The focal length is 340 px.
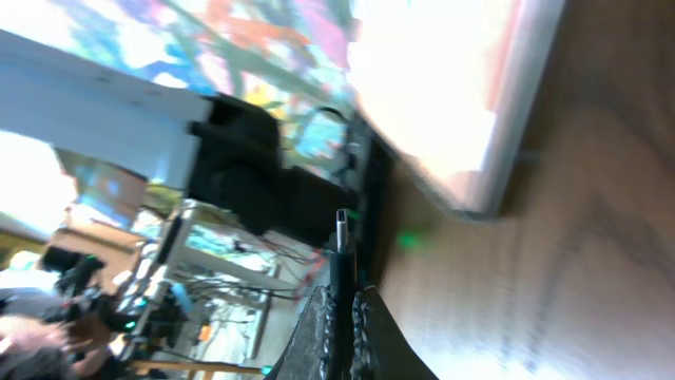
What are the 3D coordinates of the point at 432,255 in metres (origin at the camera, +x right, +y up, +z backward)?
(0.070, -0.048, -0.244)

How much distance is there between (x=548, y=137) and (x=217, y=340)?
3150 mm

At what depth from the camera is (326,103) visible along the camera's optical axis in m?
1.050

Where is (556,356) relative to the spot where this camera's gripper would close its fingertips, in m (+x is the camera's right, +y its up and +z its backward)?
(0.102, -0.042, -0.061)

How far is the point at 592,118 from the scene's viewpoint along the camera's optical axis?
7.42 inches

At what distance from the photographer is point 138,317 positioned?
1.124 meters

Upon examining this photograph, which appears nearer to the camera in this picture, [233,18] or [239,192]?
[239,192]

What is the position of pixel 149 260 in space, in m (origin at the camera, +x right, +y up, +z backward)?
(-0.726, -0.282, -1.334)

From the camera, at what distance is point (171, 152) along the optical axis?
233mm

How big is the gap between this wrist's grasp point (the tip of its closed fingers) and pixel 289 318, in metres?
2.106

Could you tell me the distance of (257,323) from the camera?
2339mm

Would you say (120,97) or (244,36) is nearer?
(120,97)

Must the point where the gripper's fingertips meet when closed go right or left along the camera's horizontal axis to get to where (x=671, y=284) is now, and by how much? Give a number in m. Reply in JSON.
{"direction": "right", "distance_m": 0.133}

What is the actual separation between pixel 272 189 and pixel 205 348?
3.281 meters

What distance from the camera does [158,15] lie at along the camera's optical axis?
2.955 ft

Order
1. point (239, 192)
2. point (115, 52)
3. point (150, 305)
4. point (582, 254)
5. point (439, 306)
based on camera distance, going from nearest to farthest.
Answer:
point (582, 254) < point (439, 306) < point (239, 192) < point (115, 52) < point (150, 305)

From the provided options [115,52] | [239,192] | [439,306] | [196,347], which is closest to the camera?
[439,306]

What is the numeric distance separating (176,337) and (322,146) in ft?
9.787

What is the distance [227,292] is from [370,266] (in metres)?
2.377

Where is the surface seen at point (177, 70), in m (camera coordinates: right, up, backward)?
(-0.489, 0.368, -1.062)

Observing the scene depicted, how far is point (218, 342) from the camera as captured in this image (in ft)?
9.193

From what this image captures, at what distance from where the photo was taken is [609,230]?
0.522ft

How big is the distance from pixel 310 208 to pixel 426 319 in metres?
0.127

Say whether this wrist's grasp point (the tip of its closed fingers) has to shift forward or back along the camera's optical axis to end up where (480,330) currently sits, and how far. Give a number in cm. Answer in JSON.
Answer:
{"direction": "forward", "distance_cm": 9.6}

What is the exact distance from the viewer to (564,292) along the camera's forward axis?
16.3 centimetres

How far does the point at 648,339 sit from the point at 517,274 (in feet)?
0.195

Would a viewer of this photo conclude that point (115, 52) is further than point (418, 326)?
Yes
